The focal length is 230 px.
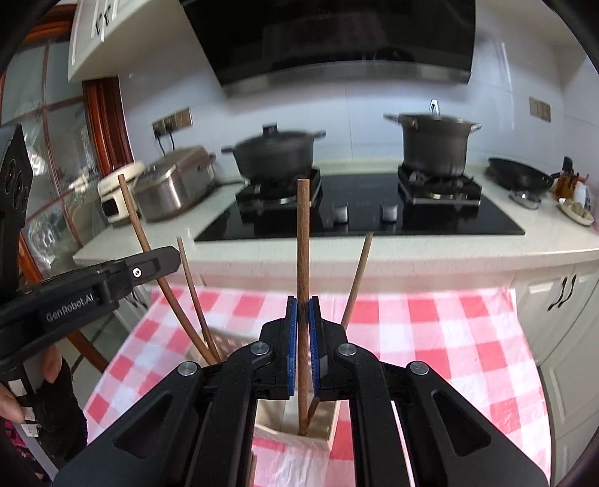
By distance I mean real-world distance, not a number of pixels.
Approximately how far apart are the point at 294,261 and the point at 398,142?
27.02 inches

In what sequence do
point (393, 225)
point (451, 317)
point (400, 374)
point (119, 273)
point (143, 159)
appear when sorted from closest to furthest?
1. point (400, 374)
2. point (119, 273)
3. point (451, 317)
4. point (393, 225)
5. point (143, 159)

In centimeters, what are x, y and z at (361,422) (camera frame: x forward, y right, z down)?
(4.7, 1.6, 4.6)

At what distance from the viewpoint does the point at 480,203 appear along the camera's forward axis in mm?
469

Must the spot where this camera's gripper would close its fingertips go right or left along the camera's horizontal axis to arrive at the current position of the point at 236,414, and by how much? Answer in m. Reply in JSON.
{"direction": "left", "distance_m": 0.019}

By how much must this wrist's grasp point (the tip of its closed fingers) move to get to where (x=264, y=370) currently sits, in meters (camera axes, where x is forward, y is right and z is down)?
(-0.057, -0.014, 0.007)

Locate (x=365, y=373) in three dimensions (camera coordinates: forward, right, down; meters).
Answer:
(0.065, 0.021, 0.041)

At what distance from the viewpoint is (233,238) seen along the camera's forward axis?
1.627ft

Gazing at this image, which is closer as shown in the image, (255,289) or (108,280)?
(108,280)

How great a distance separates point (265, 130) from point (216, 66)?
0.354m

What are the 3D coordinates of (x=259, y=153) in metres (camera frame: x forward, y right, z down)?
(0.529, -0.101, -0.232)

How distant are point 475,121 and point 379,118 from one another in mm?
426

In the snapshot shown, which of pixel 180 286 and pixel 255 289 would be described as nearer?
pixel 255 289

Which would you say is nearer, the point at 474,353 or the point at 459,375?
the point at 459,375

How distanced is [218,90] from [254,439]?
1.096 meters

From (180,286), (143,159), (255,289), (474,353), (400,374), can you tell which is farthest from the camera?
(143,159)

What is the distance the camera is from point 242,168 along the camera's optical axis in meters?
0.598

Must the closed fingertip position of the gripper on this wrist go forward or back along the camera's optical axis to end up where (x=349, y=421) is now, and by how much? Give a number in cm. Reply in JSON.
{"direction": "forward", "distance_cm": 10.3}

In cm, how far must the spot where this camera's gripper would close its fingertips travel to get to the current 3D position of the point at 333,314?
29.0

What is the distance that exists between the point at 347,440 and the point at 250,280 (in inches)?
13.76

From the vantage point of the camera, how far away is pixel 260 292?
0.480 metres

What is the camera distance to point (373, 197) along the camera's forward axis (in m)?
0.575

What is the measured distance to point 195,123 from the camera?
855 mm

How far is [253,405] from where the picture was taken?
0.060m

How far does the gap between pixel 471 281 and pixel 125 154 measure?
1.551 m

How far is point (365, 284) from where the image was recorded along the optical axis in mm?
411

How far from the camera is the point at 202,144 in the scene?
90.9 centimetres
